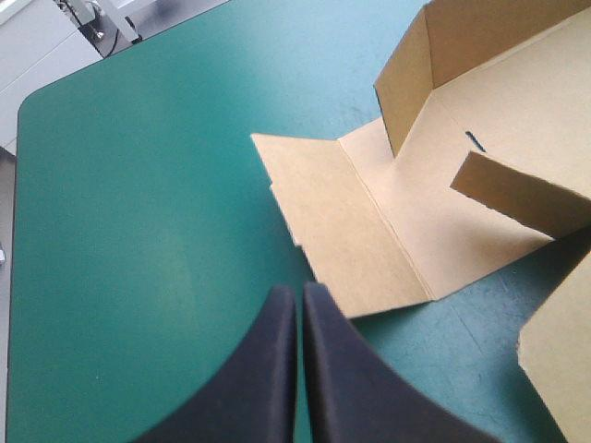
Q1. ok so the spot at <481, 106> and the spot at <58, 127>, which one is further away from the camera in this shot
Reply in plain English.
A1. That would be the spot at <58, 127>.

